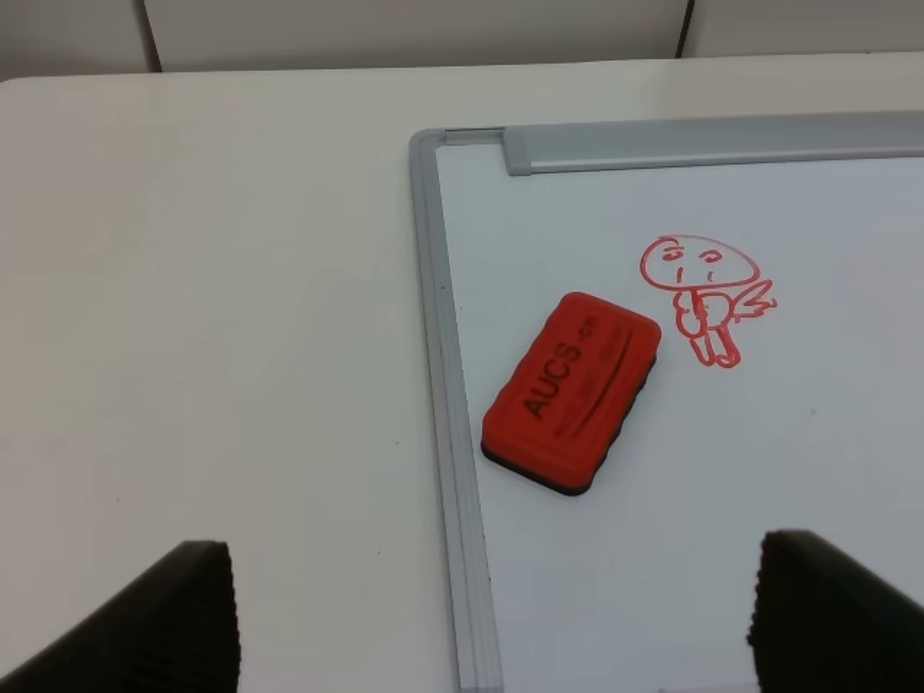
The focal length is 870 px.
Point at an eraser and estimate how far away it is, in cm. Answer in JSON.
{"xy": [573, 391], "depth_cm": 43.0}
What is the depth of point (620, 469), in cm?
42.9
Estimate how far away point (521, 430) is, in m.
0.415
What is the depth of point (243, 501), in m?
0.412
